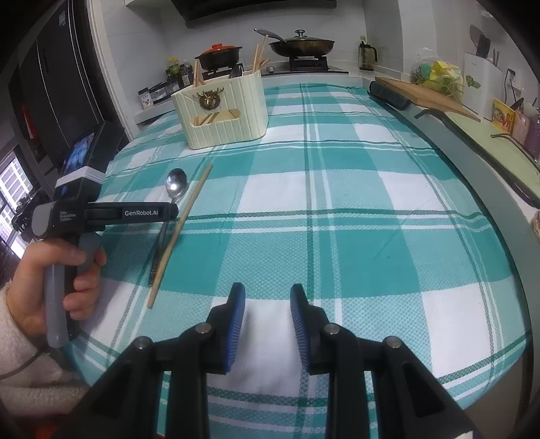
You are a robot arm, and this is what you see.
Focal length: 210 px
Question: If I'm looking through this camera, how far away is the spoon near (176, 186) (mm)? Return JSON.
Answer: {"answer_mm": 268}

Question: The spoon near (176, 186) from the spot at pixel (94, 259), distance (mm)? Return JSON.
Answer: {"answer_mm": 154}

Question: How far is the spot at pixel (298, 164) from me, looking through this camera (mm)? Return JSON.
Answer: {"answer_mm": 278}

